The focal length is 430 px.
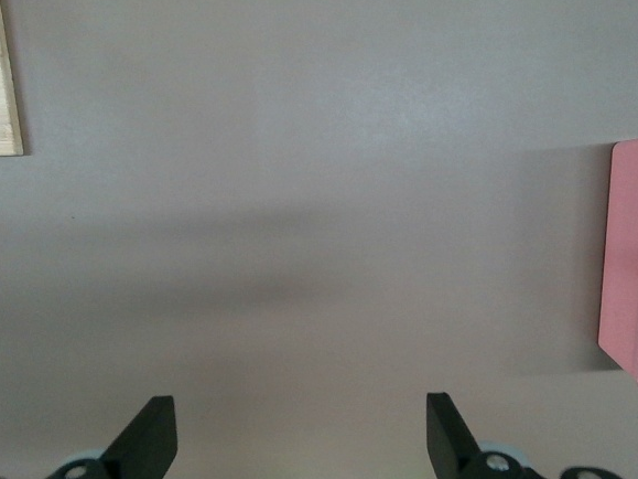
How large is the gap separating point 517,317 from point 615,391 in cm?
19.9

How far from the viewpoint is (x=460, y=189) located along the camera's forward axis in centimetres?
58.0

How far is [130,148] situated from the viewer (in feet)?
1.939

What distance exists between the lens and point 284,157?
583mm

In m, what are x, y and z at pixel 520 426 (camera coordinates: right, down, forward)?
(0.312, 0.290, 0.644)

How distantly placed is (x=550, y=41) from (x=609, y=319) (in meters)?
0.386

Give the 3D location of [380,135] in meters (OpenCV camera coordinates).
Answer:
(0.083, -0.140, 0.572)

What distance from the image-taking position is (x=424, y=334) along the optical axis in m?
0.623

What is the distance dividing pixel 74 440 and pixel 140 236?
1.179ft

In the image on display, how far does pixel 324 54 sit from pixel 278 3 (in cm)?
8.5

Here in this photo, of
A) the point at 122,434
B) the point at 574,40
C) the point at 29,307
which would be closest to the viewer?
the point at 122,434

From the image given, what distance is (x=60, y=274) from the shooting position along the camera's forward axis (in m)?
0.630

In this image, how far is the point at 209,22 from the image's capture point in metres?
0.555

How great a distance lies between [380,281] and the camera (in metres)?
0.610

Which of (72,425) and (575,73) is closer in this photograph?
(575,73)

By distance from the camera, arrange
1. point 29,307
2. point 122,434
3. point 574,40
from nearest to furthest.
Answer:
point 122,434 → point 574,40 → point 29,307

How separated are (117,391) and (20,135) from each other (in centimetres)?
39.6

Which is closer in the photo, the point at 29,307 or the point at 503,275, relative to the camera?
the point at 503,275

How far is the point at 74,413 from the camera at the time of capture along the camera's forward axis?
0.673 metres

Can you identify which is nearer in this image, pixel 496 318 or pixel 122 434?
pixel 122 434

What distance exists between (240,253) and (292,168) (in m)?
0.141

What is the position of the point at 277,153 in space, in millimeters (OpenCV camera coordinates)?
(-57, -116, 583)

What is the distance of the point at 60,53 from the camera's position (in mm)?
572
